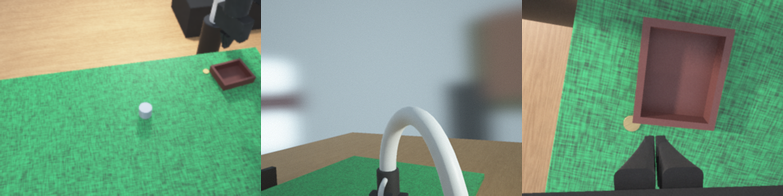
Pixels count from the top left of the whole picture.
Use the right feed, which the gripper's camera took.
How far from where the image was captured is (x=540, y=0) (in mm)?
362

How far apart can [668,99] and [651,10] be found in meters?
0.10

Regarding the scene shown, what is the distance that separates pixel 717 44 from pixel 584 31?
0.487ft

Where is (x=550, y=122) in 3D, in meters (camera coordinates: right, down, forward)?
(-0.430, 0.102, 0.890)

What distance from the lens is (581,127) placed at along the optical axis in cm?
25.9

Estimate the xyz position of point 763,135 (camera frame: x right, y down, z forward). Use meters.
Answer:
(0.145, 0.049, 0.272)

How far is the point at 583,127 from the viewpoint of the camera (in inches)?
10.21

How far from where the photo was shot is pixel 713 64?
0.24m

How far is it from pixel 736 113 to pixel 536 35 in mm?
802

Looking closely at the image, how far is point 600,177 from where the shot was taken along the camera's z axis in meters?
0.28

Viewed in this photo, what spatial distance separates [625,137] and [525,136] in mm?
822

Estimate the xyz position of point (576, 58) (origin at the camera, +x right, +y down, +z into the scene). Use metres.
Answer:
(-0.086, -0.044, 0.237)

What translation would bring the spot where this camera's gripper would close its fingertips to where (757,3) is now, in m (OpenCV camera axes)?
(0.114, -0.139, 0.086)

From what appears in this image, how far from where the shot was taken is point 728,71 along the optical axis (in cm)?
24.8

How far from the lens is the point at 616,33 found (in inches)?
9.11

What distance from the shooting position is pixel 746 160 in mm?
281

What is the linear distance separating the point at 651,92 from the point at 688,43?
0.229 ft

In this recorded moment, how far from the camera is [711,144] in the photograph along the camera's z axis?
272mm

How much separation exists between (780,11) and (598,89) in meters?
0.22
